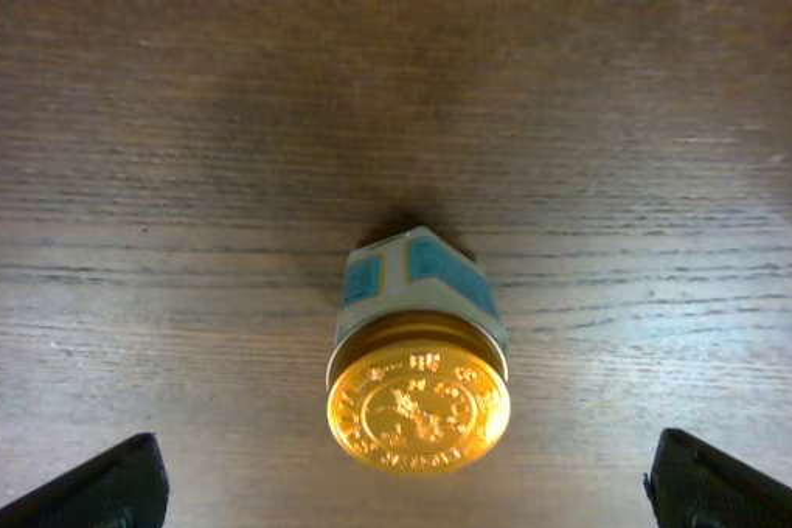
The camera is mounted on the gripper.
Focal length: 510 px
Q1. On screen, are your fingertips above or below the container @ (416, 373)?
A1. below

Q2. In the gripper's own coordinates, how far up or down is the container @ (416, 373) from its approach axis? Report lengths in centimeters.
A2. 1.2 cm up

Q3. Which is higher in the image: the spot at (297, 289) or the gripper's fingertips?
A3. the spot at (297, 289)

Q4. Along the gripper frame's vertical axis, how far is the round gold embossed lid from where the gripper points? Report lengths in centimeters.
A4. 0.2 cm up

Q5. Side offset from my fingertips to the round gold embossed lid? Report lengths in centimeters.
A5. 0.2 cm to the right

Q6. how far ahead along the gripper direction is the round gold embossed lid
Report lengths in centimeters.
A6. 1.1 cm

